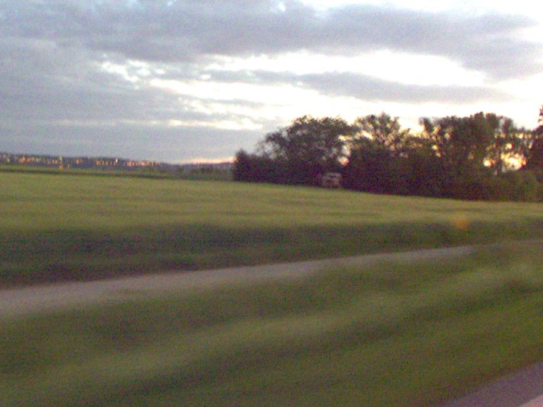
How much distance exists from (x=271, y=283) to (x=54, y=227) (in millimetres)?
6211

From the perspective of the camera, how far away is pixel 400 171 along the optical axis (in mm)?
73438

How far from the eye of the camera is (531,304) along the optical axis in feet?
31.5

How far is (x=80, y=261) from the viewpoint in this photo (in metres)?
12.8

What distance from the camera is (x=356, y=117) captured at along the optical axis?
266 feet

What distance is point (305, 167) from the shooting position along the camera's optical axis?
78.3 m

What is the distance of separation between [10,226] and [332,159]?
222ft

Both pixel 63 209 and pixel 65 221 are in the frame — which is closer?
pixel 65 221

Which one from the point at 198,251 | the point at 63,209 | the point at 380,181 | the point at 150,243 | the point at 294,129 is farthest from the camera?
the point at 294,129

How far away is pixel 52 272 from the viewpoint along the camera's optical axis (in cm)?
1203

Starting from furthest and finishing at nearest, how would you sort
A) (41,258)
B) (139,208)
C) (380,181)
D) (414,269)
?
(380,181) → (139,208) → (414,269) → (41,258)

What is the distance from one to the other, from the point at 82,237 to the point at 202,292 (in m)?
5.63

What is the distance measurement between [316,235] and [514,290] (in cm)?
892

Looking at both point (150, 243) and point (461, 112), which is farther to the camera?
point (461, 112)

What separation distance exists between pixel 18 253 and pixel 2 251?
33 cm

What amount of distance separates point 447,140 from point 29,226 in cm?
6762

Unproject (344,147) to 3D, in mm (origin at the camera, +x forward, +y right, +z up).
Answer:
(76660, 8760, 6633)

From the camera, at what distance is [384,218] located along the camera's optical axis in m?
24.6

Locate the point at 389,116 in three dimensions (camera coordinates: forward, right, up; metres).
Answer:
(78.08, 14.31, 10.37)

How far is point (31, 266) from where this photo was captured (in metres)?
12.2

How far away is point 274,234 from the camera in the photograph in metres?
18.6

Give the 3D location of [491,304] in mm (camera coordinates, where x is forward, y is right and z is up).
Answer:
(9979, 3354, -1490)

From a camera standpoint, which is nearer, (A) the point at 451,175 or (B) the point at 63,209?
(B) the point at 63,209
